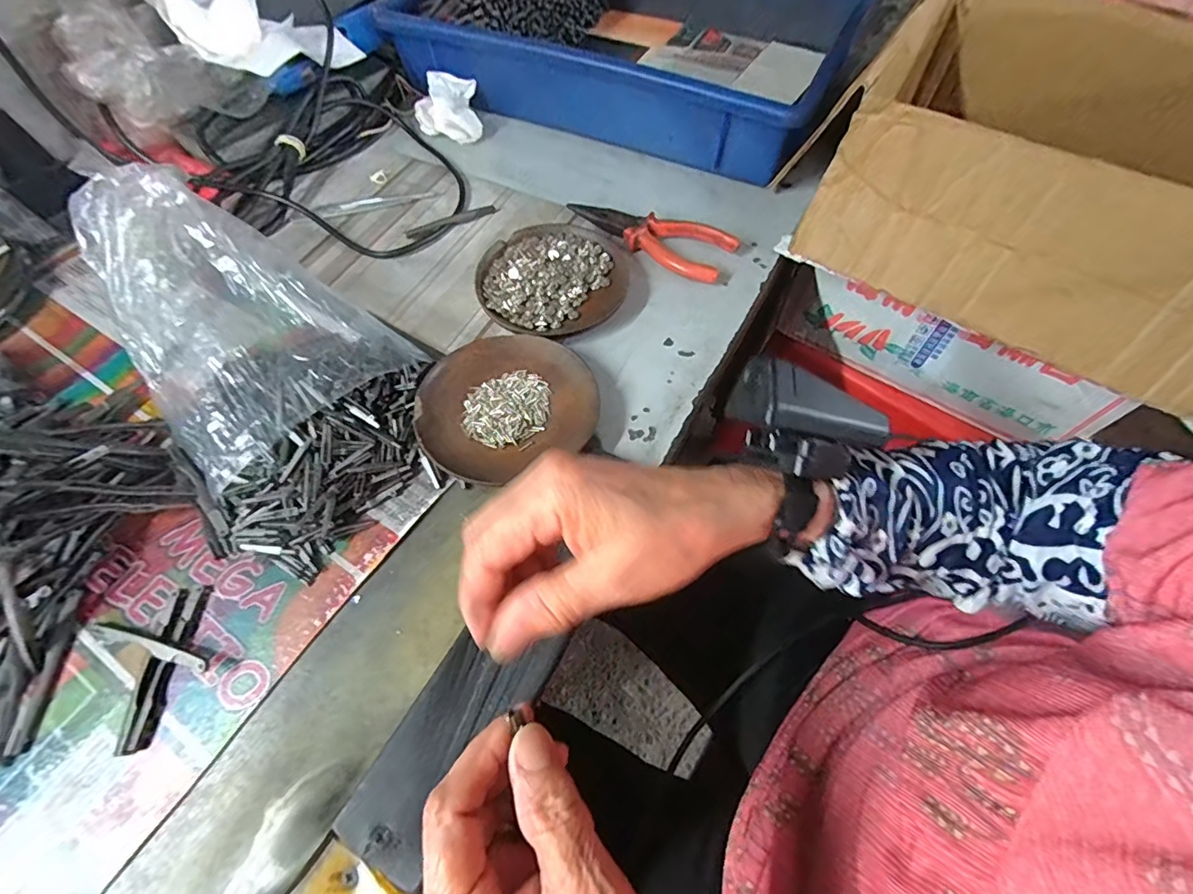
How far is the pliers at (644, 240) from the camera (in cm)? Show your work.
Opposite edges: (568, 204), (730, 252)
True size across the line of sight ~ 14.0 cm
Apparent size = sqrt((730 - 568)**2 + (252 - 204)**2) = 169 px
Focal length ~ 510 px
Distance = focal length * true size / apparent size = 510 * 14.0 / 169 = 42.2 cm
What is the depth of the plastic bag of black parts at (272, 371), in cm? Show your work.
Opposite edges: (70, 222), (419, 474)
True size across the line of sight ~ 27.2 cm
Apparent size = sqrt((419 - 70)**2 + (474 - 222)**2) = 430 px
Distance = focal length * true size / apparent size = 510 * 27.2 / 430 = 32.3 cm
